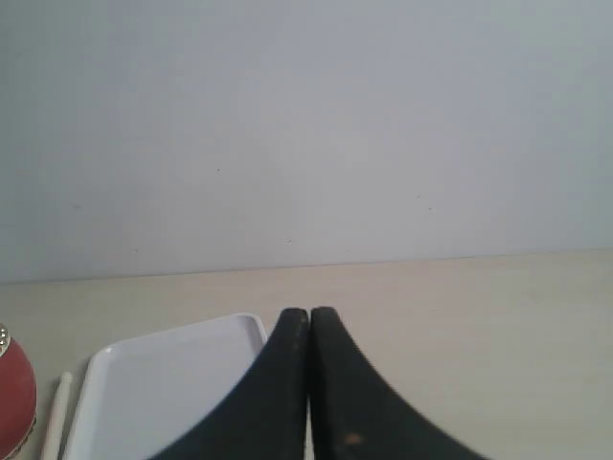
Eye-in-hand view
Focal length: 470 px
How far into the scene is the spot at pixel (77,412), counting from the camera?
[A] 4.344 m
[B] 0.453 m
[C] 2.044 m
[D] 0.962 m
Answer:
[B]
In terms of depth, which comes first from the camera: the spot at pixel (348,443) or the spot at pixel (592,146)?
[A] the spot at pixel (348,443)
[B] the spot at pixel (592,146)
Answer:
[A]
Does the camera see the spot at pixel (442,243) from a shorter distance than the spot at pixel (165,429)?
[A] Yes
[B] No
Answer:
[B]
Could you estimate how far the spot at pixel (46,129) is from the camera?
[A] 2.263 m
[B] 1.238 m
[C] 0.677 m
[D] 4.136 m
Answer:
[C]
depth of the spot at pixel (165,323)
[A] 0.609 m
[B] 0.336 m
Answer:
[A]
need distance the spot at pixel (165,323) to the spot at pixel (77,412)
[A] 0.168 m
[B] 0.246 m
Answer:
[A]
